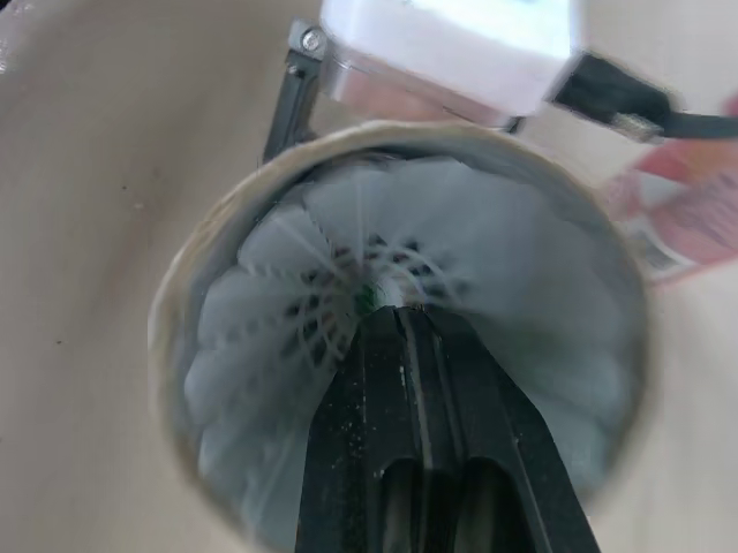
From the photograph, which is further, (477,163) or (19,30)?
(19,30)

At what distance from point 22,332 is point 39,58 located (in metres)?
0.118

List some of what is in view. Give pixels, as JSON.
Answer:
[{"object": "shuttlecock", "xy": [278, 307]}]

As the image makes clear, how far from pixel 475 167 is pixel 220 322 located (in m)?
0.054

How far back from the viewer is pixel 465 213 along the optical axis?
9.0 centimetres

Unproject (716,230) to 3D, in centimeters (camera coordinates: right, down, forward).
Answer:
(14.3, -2.0, 18.6)

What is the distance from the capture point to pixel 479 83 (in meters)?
0.080

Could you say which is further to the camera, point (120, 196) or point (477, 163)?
point (120, 196)

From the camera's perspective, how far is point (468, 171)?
8.4 cm

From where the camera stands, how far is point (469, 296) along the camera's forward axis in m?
0.098

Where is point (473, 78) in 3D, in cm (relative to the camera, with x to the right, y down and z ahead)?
(1.8, -3.5, 7.9)

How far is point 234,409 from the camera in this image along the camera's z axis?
8.0 cm

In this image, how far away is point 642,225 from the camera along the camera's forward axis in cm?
21.7

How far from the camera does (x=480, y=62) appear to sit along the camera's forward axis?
0.078m

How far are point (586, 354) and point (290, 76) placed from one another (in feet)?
0.320

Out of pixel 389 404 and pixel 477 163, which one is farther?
pixel 477 163

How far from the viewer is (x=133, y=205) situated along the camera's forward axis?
0.181m

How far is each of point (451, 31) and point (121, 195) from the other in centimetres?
15.5
